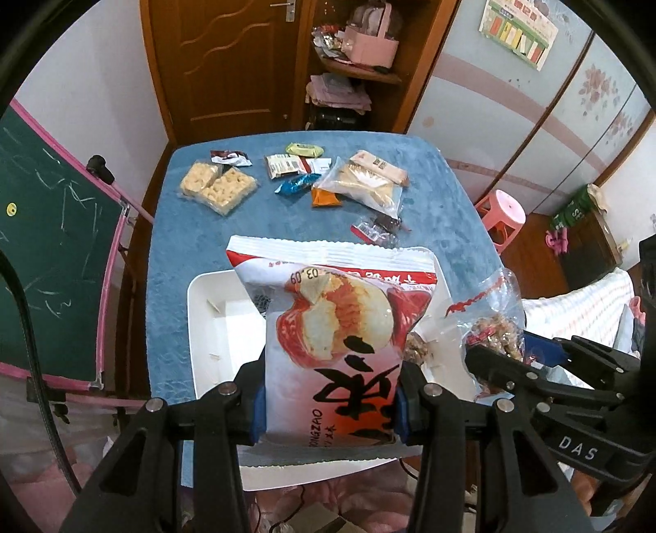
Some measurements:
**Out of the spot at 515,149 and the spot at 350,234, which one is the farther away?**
The spot at 515,149.

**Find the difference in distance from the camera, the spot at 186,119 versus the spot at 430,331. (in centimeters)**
87.5 centimetres.

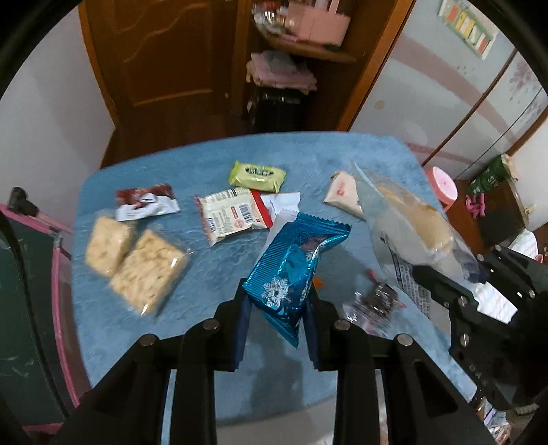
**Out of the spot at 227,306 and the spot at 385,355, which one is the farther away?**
The spot at 227,306.

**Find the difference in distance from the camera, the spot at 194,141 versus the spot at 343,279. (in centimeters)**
88.3 centimetres.

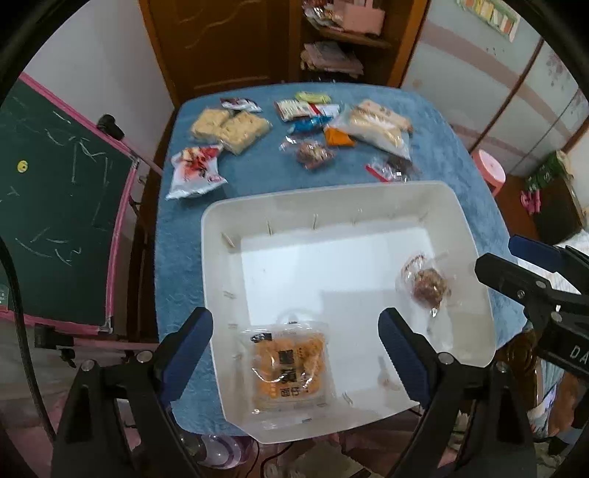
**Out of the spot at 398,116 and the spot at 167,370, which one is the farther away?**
The spot at 398,116.

